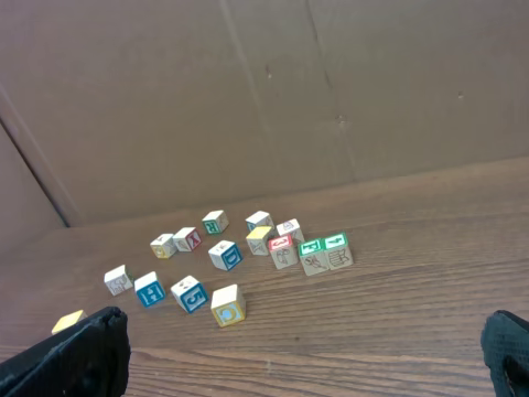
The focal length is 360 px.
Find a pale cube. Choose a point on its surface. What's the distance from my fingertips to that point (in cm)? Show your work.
Where the fingertips would meet: at (313, 328), depth ≈ 9.5 cm
Pale cube: at (227, 304), depth ≈ 39.2 cm
Forward = object depth − fingertip depth = 39.2 − 9.5 = 29.7 cm
Right of the fingertips ≈ -9.5 cm
Down from the fingertips ≈ 8.4 cm
Straight-line distance = √(forward² + right² + down²) = √(29.7² + (-9.5)² + 8.4²) = 32.3 cm
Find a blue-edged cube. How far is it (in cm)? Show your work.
Pixel: (189, 292)
Edge pixels: (180, 280), (199, 308)
Apparent span = √((199 − 180)² + (308 − 280)²) = 34 px
Real span ≈ 4.2 cm
Distance = focal length × real span ÷ apparent span = 360 × 4.2 ÷ 34 = 44.5 cm
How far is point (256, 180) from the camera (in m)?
0.722
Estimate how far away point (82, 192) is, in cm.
92.0
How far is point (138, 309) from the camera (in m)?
0.488
